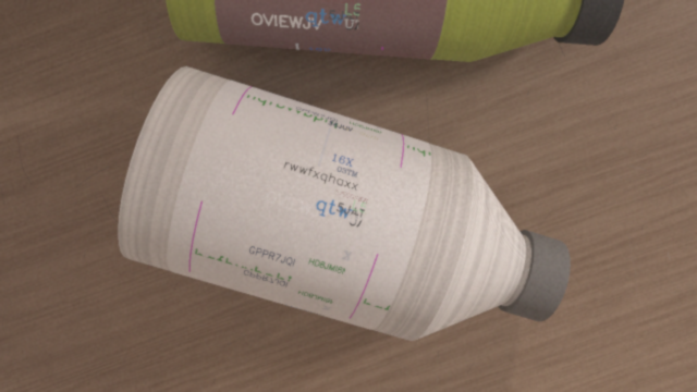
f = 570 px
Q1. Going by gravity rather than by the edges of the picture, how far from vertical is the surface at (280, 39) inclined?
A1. Roughly 20°.

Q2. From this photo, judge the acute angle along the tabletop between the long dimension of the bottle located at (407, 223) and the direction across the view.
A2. Roughly 18°.

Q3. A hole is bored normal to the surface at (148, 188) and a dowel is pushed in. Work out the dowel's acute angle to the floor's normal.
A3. Roughly 5°.

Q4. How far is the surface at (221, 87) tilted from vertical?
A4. Roughly 22°.

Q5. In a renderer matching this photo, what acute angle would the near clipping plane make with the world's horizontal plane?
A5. Roughly 9°.

